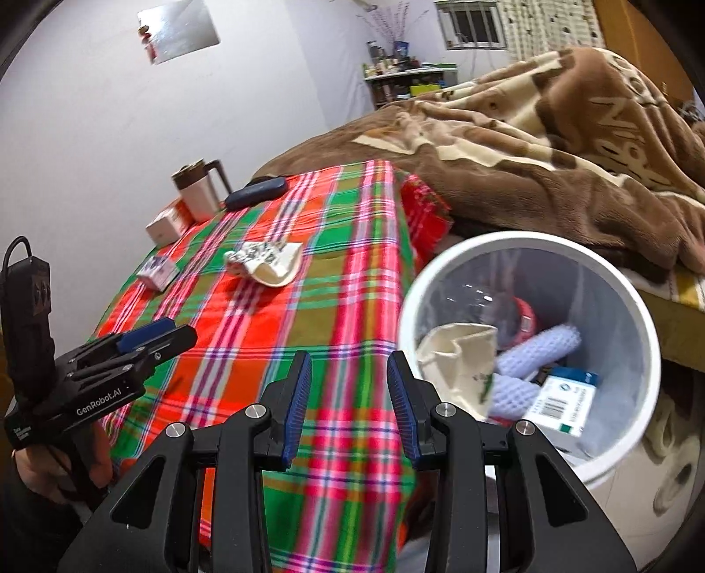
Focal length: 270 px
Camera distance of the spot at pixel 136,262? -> 92.3 cm
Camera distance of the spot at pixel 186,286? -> 35.8 cm
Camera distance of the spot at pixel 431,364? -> 18.3 cm
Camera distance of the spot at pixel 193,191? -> 50.2 cm
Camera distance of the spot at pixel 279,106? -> 129.8 cm
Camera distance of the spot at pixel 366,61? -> 174.5 cm
